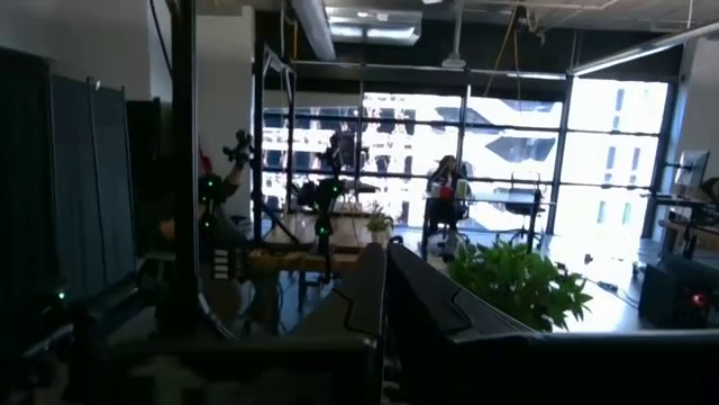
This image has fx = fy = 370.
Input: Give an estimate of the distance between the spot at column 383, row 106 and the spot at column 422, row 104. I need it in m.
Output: The Euclidean distance from the spot at column 383, row 106 to the spot at column 422, row 104 measures 0.49 metres.
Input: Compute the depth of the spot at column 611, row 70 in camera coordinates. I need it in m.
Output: The camera is separated from the spot at column 611, row 70 by 4.35 metres.
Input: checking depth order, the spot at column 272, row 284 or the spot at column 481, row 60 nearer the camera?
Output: Of the spot at column 272, row 284 and the spot at column 481, row 60, the shallower in depth is the spot at column 272, row 284.
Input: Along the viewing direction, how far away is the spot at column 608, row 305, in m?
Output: The range from the camera to the spot at column 608, row 305 is 3.27 metres.
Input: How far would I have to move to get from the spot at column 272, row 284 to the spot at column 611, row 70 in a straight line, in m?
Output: The 3D distance between the spot at column 272, row 284 and the spot at column 611, row 70 comes to 4.70 metres.
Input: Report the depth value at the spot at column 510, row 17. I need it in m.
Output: The estimated depth of the spot at column 510, row 17 from the camera is 3.98 metres.
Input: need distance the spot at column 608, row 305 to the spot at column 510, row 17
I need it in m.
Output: Taking depth into account, the spot at column 608, row 305 and the spot at column 510, row 17 are 3.10 metres apart.
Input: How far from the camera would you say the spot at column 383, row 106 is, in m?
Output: The image puts the spot at column 383, row 106 at a depth of 4.55 metres.
